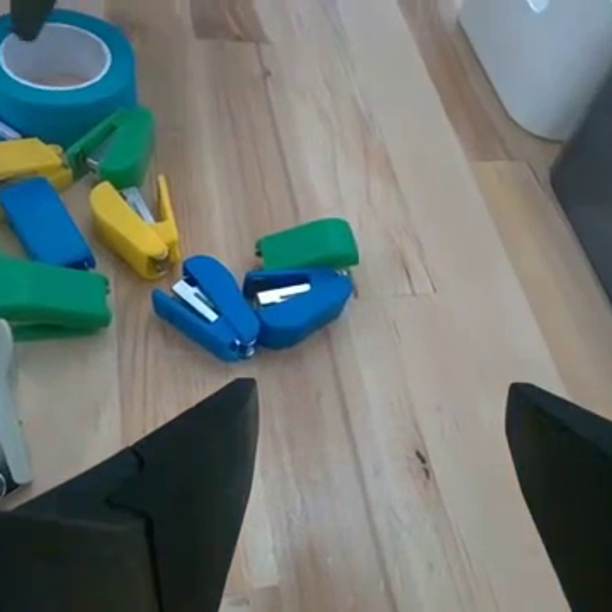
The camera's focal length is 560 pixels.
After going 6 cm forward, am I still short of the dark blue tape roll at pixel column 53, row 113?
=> yep
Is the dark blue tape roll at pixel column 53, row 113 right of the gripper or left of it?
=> Confirmed: left.
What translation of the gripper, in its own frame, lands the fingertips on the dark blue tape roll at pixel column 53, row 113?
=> The gripper should go 12.0 cm to the left, 5.1 cm up and 13.1 cm forward.
